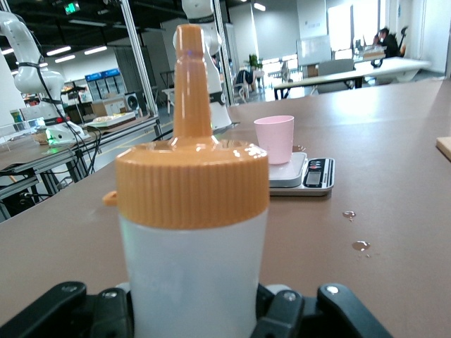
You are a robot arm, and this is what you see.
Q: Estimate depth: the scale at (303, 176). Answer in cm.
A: 49.7 cm
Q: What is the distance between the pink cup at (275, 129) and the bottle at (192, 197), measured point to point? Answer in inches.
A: 17.2 in
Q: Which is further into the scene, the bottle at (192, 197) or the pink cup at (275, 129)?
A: The pink cup
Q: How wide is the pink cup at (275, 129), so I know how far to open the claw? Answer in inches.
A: 2.5 in
